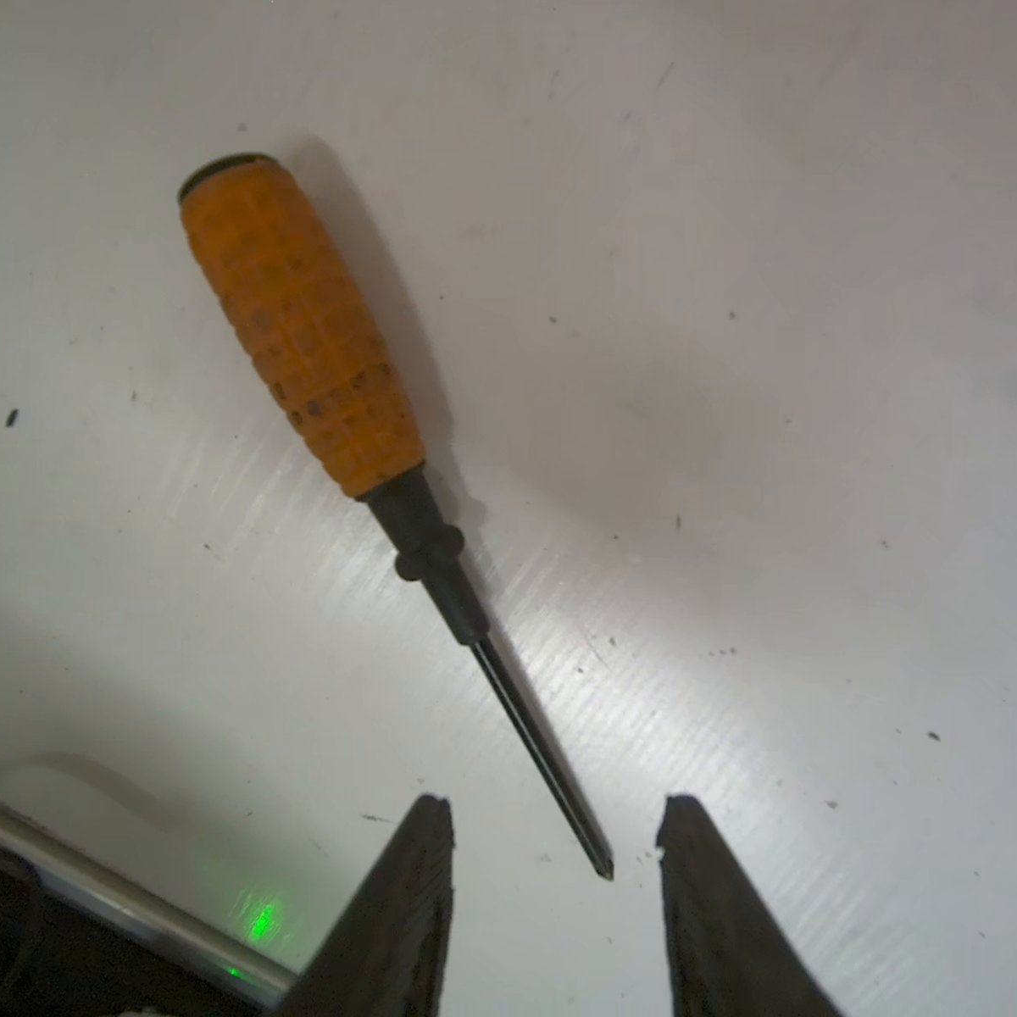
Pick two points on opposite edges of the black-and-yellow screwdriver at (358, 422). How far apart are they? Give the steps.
Physical size ≈ 18.9 cm
Opposite edges: (214, 161), (610, 878)
Size in pixels = sqrt((610 - 214)^2 + (878 - 161)^2) = 819 px
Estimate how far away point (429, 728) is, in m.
0.157
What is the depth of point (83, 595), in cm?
15.1
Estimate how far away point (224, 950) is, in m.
0.166
